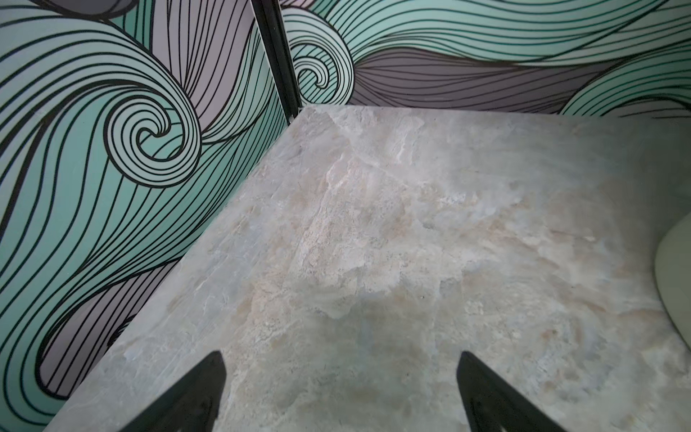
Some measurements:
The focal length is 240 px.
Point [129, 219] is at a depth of 0.263 metres.
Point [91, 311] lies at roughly 0.244 metres from the camera.
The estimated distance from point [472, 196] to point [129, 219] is 0.378 metres.
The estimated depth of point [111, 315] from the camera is 0.260 metres.
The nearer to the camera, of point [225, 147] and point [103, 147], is point [103, 147].
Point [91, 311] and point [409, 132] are 0.426 metres apart.
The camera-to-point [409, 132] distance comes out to 0.358 metres.
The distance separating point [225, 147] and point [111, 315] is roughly 0.239 metres.
